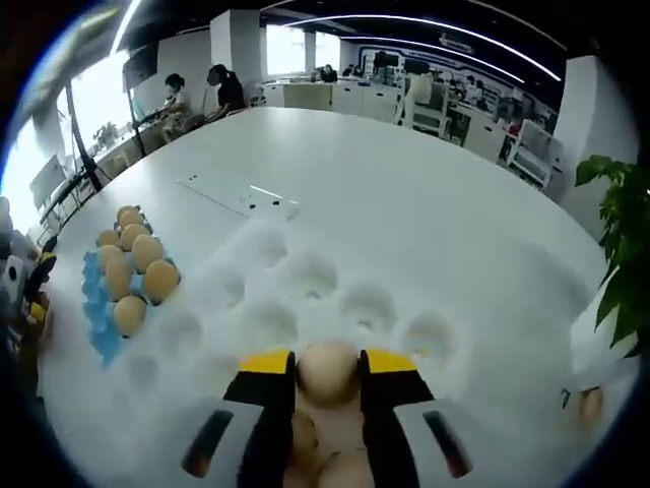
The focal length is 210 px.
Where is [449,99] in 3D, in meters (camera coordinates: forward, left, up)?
(1.273, -1.053, 1.332)

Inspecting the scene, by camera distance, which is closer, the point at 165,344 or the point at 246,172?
the point at 165,344

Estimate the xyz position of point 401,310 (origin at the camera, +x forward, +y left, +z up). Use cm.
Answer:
(15.3, -5.6, -4.4)

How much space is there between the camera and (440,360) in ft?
0.405

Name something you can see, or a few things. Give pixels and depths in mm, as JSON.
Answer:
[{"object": "white egg tray", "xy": [305, 294], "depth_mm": 161}]

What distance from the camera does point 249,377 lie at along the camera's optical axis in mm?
78

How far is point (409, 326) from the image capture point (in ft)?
0.470

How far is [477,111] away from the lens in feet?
4.538

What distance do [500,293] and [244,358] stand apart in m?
0.268

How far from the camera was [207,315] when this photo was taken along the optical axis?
14.2cm

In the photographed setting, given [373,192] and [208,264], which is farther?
[373,192]

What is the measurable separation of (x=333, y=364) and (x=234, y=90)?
244.8cm

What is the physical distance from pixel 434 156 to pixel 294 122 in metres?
0.441

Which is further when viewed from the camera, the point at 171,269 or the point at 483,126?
the point at 483,126

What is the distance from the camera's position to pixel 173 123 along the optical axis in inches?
58.39

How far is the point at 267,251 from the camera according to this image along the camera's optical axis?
18.7 cm

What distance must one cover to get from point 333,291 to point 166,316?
14.3 centimetres

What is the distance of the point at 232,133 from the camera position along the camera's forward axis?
543mm
